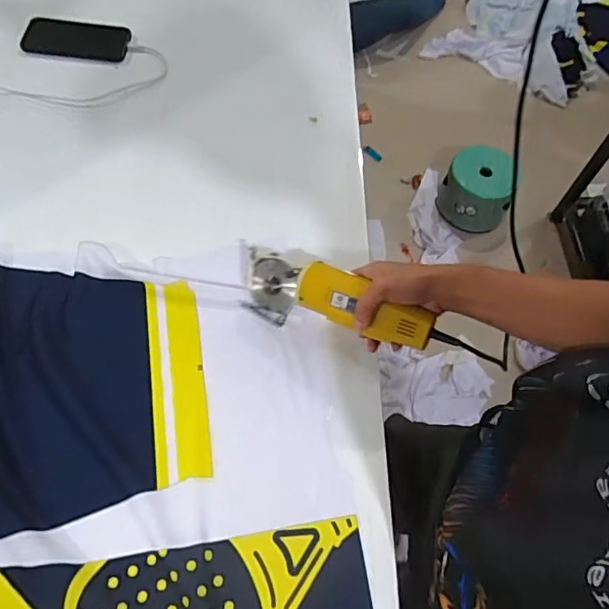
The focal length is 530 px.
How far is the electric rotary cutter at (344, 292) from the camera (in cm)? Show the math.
Edge pixels: (245, 275), (437, 318)
Physical span parallel to the image plane ≈ 23.6 cm
Apparent span = √((437 - 245)² + (318 - 275)²) = 197 px
Depth = focal length × physical span / apparent span = 530 × 23.6 / 197 = 63.5 cm
